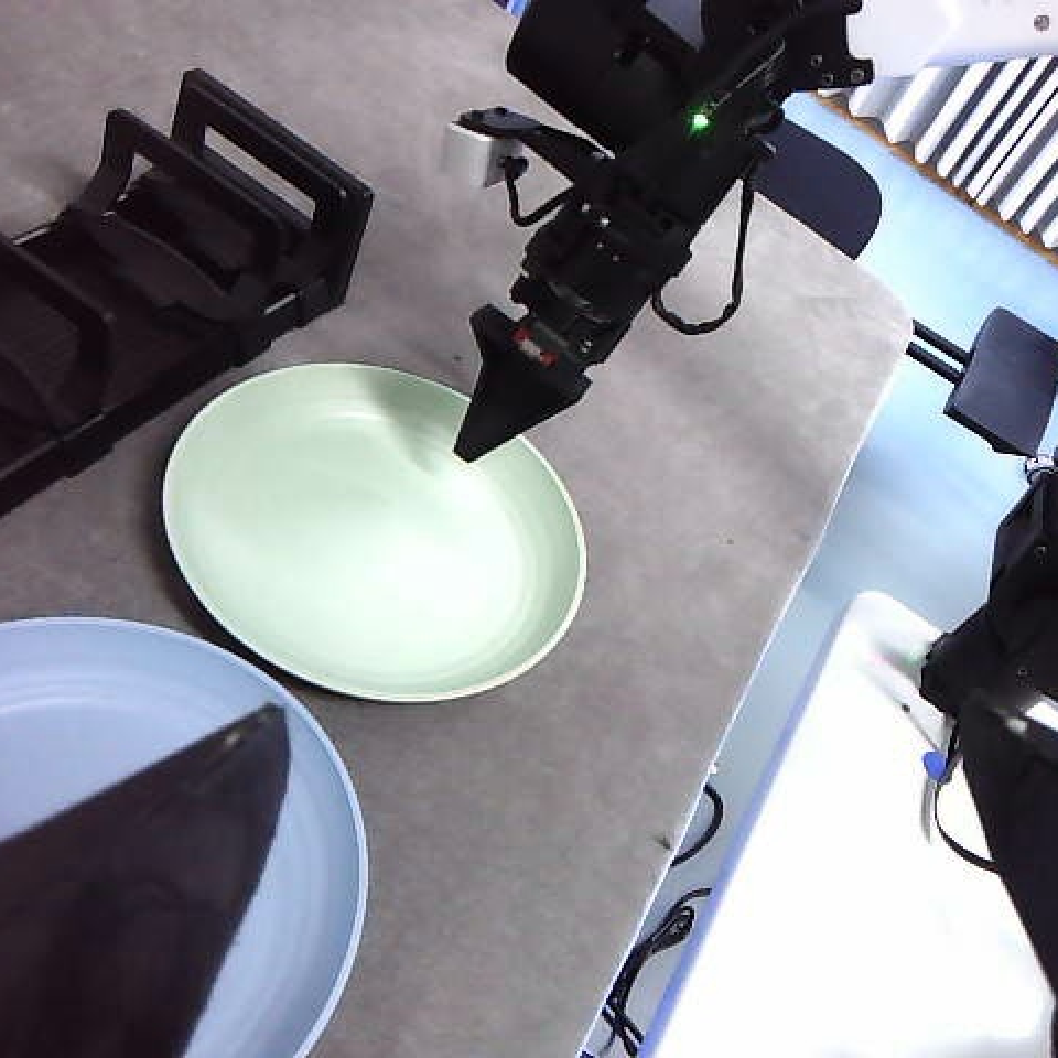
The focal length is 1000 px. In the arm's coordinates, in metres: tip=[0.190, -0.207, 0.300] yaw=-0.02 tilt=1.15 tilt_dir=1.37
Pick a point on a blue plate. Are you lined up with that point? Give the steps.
Blue plate: at (29, 715)
Going straight down, the gripper lands: below the image
Error right in the image ≈ -0.131 m
Error up in the image ≈ 0.134 m
Image right, in the arm's axes = (cos(yaw), sin(yaw)) = (cos(-0.02), sin(-0.02)) = (1.000, -0.020)
Image up, in the arm's axes = (-sin(yaw), cos(yaw)) = (0.020, 1.000)
Move = error right · image right + error up · image up = -0.131 · (1.000, -0.020) + 0.134 · (0.020, 1.000) = (-0.128, 0.137) m
Goal = tip + move = (0.190, -0.207) + (-0.128, 0.137) = (0.062, -0.070) m
Length of the move = √((-0.128)² + 0.137²) = 0.187 m
Lined up (within 0.02 m)? 0.187 ≥ 0.02, so no
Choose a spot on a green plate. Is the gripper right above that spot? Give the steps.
Green plate: at (397, 571)
Going straight down, the gripper lands: below the image
Error right in the image ≈ -0.010 m
Error up in the image ≈ 0.249 m
Image right, in the arm's axes = (cos(yaw), sin(yaw)) = (cos(-0.02), sin(-0.02)) = (1.000, -0.020)
Image up, in the arm's axes = (-sin(yaw), cos(yaw)) = (0.020, 1.000)
Move = error right · image right + error up · image up = -0.010 · (1.000, -0.020) + 0.249 · (0.020, 1.000) = (-0.005, 0.249) m
Goal = tip + move = (0.190, -0.207) + (-0.005, 0.249) = (0.185, 0.042) m
Length of the move = √((-0.005)² + 0.249²) = 0.249 m
Lined up (within 0.02 m)? 0.249 ≥ 0.02, so no
